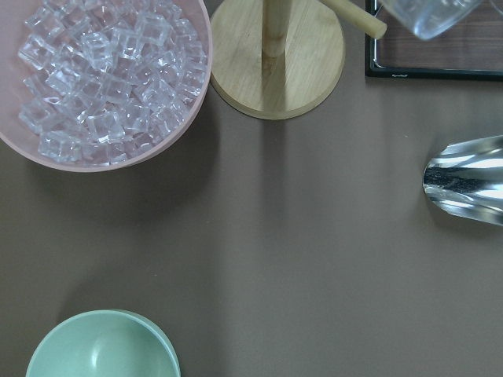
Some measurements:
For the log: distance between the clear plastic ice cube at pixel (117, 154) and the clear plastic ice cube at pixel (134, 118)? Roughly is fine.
4 cm
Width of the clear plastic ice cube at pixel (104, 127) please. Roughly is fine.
Somewhere near 3 cm.
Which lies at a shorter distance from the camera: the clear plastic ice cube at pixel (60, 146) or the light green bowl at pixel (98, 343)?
That would be the clear plastic ice cube.
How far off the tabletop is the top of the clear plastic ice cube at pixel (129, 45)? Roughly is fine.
It reaches 5 cm.
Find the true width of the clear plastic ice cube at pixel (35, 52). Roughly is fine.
About 3 cm across.
